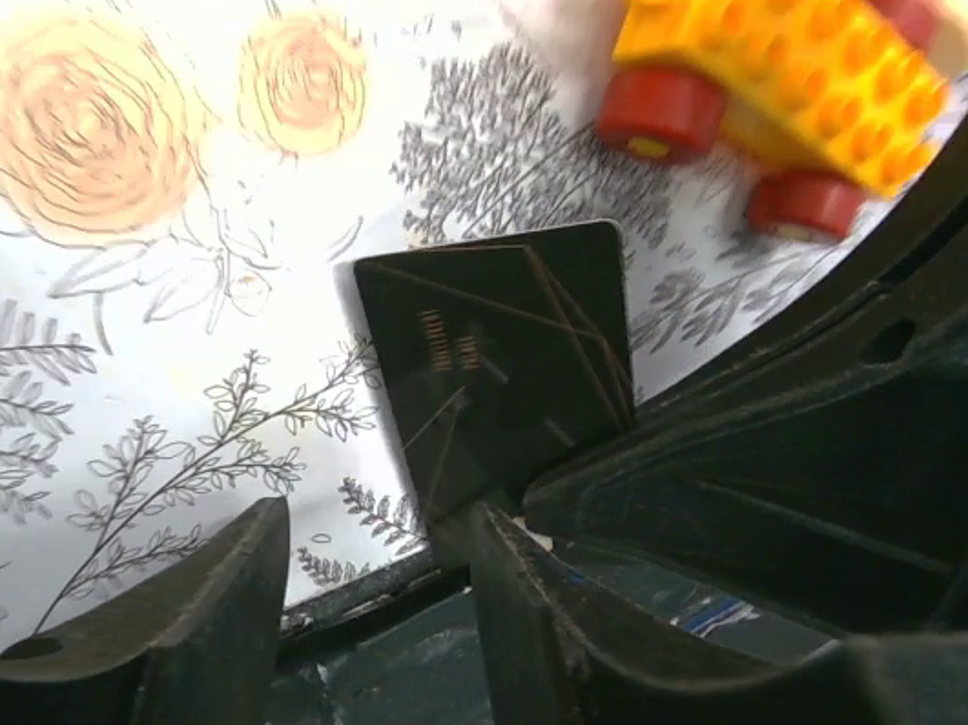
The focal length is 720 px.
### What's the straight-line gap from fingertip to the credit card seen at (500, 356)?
Approximately 1.8 in

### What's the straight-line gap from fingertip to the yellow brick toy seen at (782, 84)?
Approximately 5.2 in

